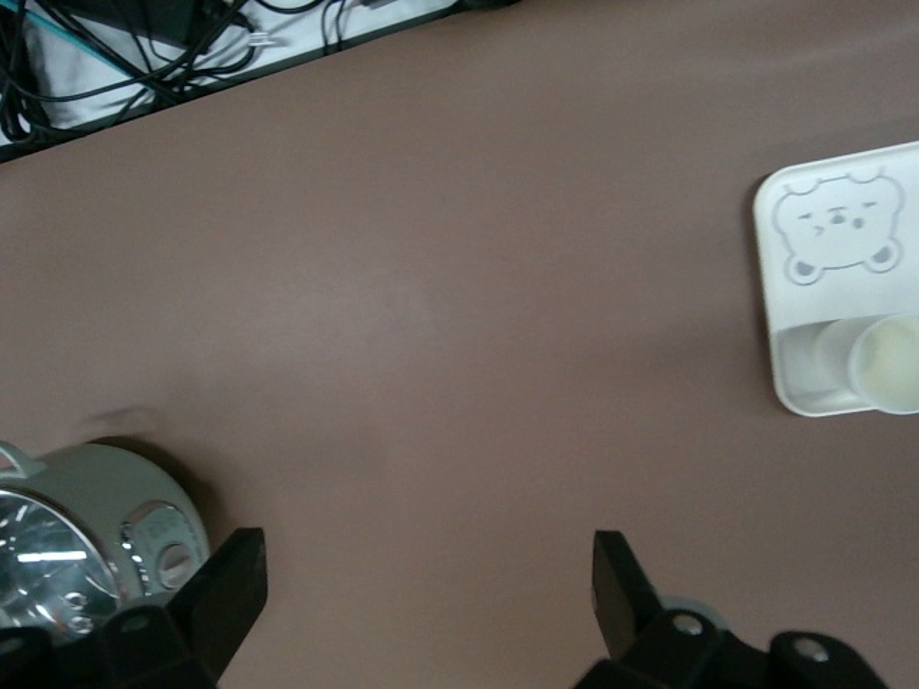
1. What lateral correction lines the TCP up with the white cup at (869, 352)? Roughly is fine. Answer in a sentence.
Compared with the fingertips, the white cup at (869, 352) sits off to the side by 0.31 m to the right.
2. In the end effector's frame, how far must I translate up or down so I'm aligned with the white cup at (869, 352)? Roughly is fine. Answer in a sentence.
For the arm to point straight at the white cup at (869, 352), its up/down shift in the gripper frame is 0.04 m up.
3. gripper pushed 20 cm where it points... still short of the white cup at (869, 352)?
Yes.
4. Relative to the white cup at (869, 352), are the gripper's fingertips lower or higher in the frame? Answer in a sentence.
In the frame, the gripper's fingertips appear lower than the white cup at (869, 352).
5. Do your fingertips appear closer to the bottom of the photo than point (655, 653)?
No.
